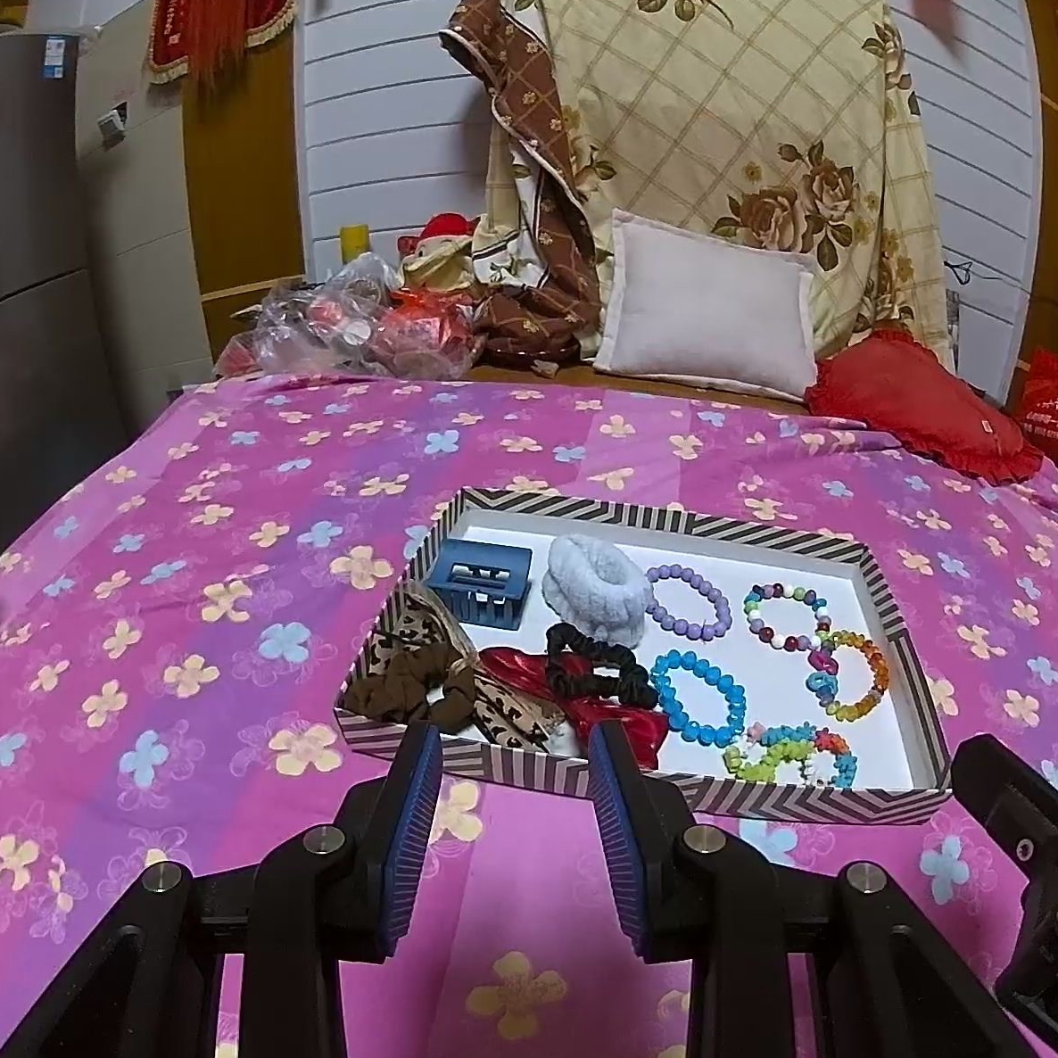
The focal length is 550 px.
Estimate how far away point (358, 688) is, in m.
0.270
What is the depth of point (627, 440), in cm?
57.8
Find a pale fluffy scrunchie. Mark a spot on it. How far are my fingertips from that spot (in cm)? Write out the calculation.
Where the fingertips would meet: at (516, 738), depth ≈ 13.1 cm
Pale fluffy scrunchie: at (593, 585), depth ≈ 31.3 cm
Ahead = object depth - fingertip depth = 31.3 - 13.1 = 18.2 cm
Right of the fingertips ≈ 4.4 cm
Down from the fingertips ≈ -4.0 cm
Straight-line distance = √(ahead² + right² + down²) = √(18.2² + 4.4² + (-4.0)²) = 19.1 cm
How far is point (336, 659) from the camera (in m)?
0.336
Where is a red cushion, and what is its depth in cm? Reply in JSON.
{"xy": [890, 384], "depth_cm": 68.2}
